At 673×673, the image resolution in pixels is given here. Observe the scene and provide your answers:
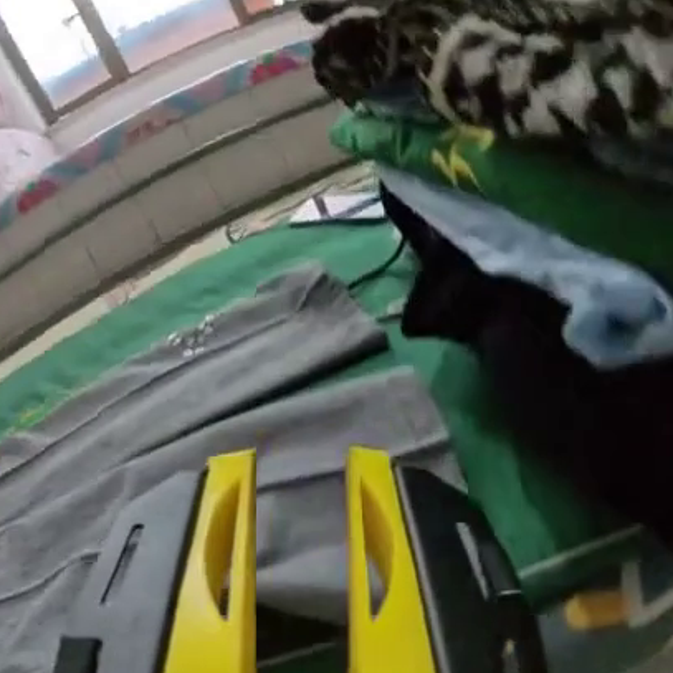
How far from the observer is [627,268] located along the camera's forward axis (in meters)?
0.146

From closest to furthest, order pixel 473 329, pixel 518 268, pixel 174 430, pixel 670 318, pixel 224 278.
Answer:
pixel 670 318, pixel 518 268, pixel 473 329, pixel 174 430, pixel 224 278

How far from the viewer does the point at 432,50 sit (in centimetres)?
19.6

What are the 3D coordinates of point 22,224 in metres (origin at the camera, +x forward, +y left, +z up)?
(1.374, 1.036, 0.439)

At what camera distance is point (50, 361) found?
810 mm

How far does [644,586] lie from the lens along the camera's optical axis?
211mm

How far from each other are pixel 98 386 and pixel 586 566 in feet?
1.889

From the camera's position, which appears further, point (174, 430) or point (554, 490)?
point (174, 430)

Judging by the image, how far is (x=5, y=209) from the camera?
4.380 feet

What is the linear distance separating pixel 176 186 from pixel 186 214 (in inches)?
4.00

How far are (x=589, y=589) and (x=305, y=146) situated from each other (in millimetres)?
1567

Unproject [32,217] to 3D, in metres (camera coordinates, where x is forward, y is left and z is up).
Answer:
(1.379, 0.998, 0.456)

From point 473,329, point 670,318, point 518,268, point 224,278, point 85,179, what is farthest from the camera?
point 85,179

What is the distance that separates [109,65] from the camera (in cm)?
293.2

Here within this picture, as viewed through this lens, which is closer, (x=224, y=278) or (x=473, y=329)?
(x=473, y=329)

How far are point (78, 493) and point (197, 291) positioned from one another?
1.387 ft

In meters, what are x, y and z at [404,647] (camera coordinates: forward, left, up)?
(0.062, -0.011, -0.048)

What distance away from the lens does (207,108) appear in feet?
4.656

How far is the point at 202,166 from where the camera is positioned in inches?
58.79

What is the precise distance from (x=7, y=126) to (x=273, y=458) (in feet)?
11.184

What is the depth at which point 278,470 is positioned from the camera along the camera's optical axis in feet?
1.070

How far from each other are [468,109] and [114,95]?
354.8 cm
